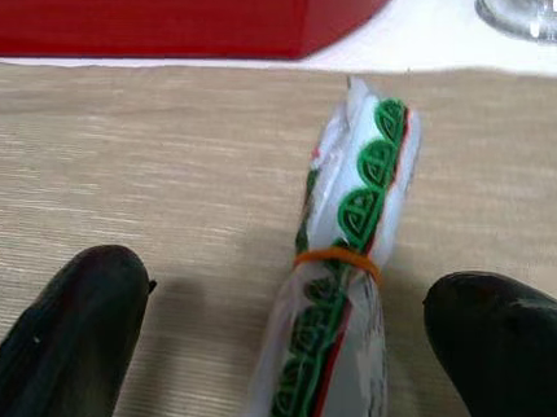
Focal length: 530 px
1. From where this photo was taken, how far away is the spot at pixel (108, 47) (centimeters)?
About 24.7 centimeters.
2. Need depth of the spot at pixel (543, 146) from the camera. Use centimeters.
About 18.9 centimeters.
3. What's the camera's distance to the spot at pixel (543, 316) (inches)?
About 2.8 inches.
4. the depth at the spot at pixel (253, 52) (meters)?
About 0.239 meters.
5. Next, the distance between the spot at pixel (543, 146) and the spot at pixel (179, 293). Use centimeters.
About 13.5 centimeters.
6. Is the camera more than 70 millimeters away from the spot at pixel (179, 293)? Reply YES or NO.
YES.
